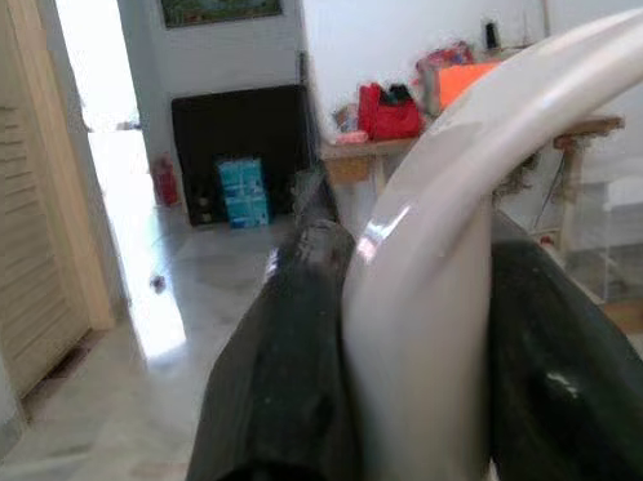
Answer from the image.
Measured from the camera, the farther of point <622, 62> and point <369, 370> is point <622, 62>.
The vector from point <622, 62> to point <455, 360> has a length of 7.9 centimeters.
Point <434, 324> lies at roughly 6.3 centimeters from the camera.
